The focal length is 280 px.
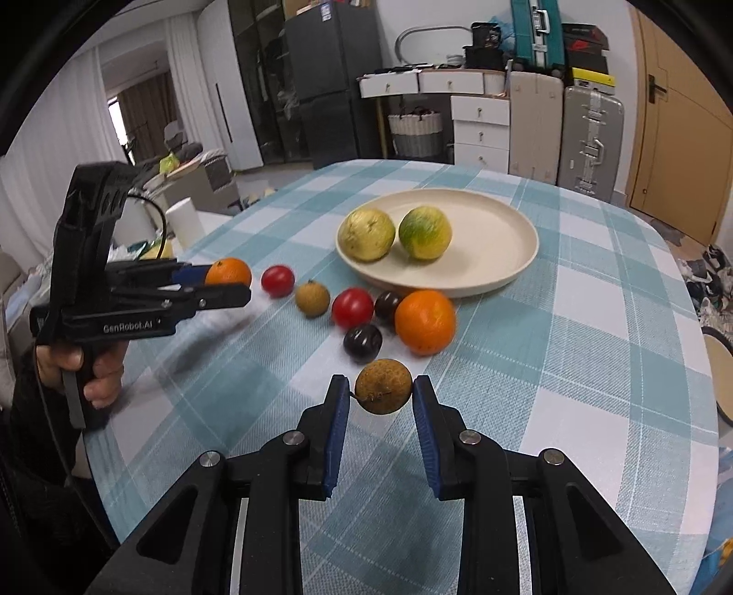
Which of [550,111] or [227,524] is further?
[550,111]

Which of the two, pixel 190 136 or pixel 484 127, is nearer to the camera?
pixel 484 127

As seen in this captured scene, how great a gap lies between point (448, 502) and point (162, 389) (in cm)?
24.0

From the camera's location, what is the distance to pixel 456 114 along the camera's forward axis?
1395mm

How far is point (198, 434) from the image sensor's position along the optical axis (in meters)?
0.16

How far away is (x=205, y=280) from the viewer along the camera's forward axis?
0.669ft

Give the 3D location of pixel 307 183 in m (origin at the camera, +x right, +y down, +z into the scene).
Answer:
(-0.154, -0.283, 0.536)

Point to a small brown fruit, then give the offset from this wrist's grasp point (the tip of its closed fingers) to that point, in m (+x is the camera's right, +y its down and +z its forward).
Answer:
[383,386], offset (0.001, -0.007, -0.012)

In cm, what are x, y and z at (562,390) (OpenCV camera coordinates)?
(12.2, 5.0, 15.5)

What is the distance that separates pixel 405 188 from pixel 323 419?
44.3 centimetres

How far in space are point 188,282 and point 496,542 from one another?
9.91 inches

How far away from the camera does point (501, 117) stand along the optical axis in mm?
1258

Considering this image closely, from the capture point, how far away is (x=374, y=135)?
1.85 meters

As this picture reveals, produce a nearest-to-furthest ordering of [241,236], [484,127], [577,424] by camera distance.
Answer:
[577,424] → [241,236] → [484,127]

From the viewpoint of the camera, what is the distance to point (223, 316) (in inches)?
9.63

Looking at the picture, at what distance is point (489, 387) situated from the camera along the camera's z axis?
167mm

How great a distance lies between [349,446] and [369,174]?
52.4 centimetres

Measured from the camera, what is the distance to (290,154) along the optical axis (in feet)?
7.84
